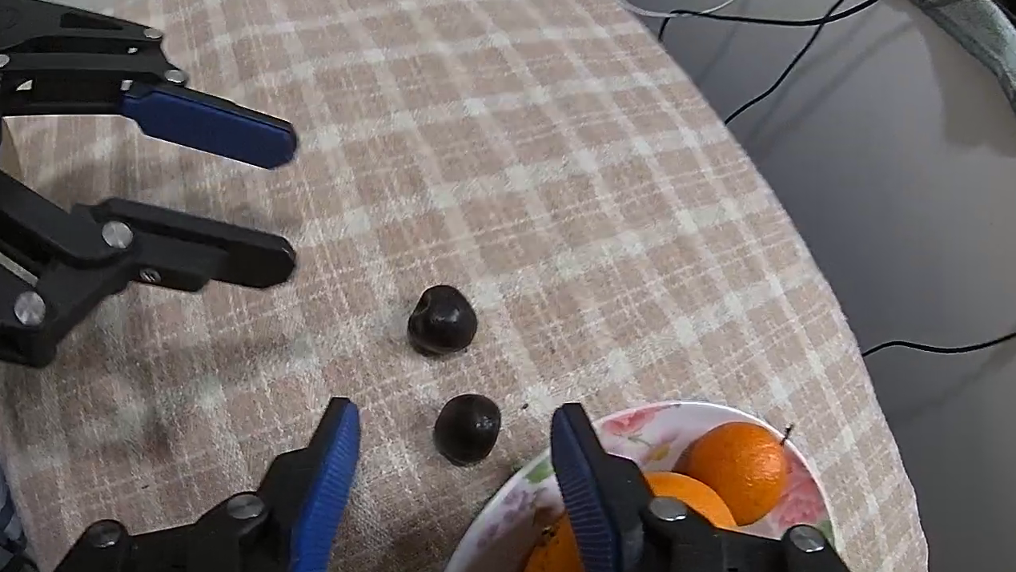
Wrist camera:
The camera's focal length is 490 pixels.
(1) Any idea how wide the smooth dark round fruit near 467,427 is? Report lengths in centimeters.
Solution: 2.2cm
(2) I need to know which of the smooth dark round fruit near 467,427 and the beige checked cloth is farther from the camera.
Solution: the beige checked cloth
